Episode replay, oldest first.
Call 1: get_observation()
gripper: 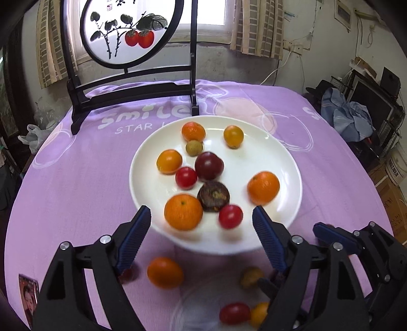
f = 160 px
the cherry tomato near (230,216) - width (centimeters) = 3.0
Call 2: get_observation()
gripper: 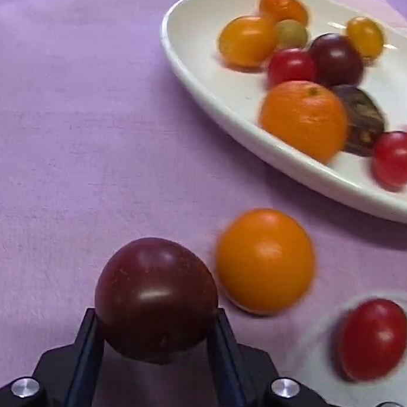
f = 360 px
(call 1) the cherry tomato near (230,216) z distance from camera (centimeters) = 16.8
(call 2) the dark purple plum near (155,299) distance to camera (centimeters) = 9.9
